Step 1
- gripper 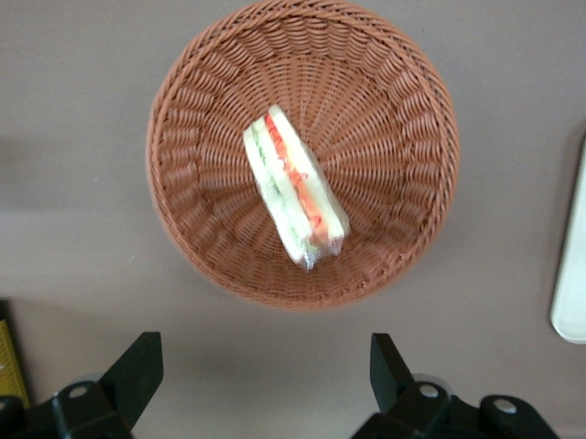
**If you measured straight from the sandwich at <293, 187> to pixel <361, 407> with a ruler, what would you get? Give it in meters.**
0.345 m

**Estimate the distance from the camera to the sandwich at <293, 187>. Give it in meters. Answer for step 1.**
0.294 m

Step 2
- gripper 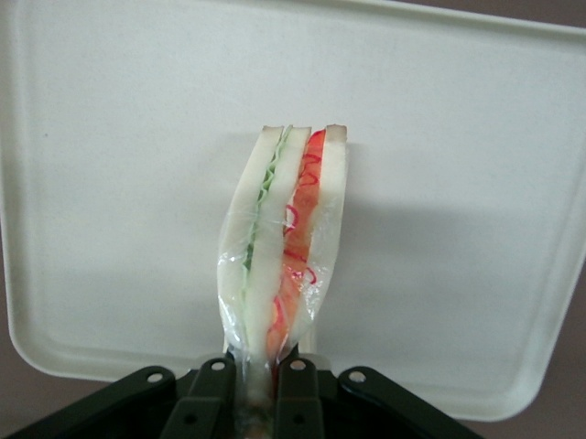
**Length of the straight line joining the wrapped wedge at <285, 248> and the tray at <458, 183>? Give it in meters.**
0.152 m

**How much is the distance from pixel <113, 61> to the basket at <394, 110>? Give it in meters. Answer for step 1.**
0.292 m

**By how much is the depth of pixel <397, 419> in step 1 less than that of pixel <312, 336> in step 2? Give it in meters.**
0.165 m

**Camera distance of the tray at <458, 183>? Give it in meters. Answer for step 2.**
0.232 m

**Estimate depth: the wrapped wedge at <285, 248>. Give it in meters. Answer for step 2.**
0.134 m

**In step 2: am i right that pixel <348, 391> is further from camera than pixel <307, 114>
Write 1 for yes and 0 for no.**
0

